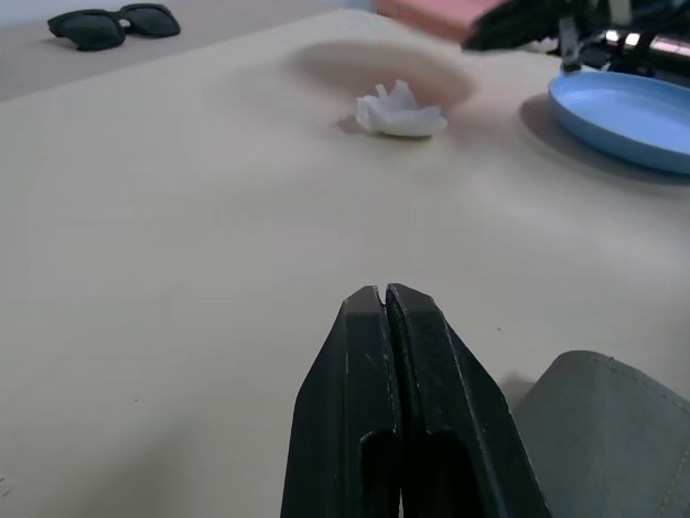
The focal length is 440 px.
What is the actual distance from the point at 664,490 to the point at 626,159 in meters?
0.302

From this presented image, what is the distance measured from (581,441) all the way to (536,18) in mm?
283

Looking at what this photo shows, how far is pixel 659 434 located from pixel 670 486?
1.6 centimetres

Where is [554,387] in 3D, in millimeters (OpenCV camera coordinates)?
(78, 48, 162)

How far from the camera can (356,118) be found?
0.367 m

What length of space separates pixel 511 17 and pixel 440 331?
316mm

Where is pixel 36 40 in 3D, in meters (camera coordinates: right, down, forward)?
(-0.329, -0.234, 0.457)

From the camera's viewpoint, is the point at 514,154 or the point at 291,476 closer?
the point at 291,476

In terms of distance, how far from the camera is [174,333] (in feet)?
0.609

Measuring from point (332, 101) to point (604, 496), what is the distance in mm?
346

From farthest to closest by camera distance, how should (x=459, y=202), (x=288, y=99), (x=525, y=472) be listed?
1. (x=288, y=99)
2. (x=459, y=202)
3. (x=525, y=472)

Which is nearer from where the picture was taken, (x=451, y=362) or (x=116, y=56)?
(x=451, y=362)

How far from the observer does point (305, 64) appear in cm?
45.6

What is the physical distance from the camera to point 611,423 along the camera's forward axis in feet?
0.478

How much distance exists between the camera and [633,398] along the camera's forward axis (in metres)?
0.152

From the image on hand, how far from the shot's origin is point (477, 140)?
360 mm

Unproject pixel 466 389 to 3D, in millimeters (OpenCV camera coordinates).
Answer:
(18, 19, 64)

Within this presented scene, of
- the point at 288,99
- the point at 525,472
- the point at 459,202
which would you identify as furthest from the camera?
the point at 288,99

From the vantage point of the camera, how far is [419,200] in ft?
0.934

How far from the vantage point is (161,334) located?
184 mm

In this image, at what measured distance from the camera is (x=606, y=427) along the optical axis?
0.476 ft

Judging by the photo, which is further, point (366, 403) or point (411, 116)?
point (411, 116)
